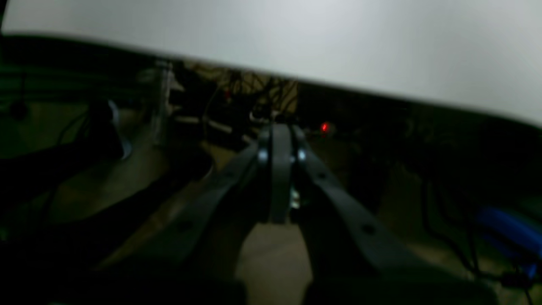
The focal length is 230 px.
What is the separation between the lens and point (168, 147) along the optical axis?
1.02 m

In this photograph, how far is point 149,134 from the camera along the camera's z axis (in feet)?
3.37

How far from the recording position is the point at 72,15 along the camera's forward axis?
18.5 centimetres

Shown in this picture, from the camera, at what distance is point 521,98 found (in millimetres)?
152

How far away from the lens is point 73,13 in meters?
0.18

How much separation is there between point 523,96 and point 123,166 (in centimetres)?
128.1

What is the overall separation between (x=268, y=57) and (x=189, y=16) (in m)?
0.07

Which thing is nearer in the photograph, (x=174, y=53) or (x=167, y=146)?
(x=174, y=53)

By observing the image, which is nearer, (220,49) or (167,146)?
(220,49)

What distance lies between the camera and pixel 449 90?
15.7cm

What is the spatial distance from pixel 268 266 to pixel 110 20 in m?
1.14

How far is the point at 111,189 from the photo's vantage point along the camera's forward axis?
3.623 feet

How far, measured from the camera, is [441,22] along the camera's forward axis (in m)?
0.15

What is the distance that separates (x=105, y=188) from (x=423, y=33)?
1352 mm

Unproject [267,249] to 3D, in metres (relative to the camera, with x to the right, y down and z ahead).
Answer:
(-0.037, 0.451, 1.099)

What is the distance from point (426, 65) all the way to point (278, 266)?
1128 mm

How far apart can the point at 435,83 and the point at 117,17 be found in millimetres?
244

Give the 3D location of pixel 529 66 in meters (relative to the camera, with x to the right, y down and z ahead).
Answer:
(0.168, -0.058, 0.148)

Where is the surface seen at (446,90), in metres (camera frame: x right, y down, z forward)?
(0.118, -0.045, 0.157)

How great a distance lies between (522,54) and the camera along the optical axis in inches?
5.80

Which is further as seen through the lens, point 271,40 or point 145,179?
point 145,179
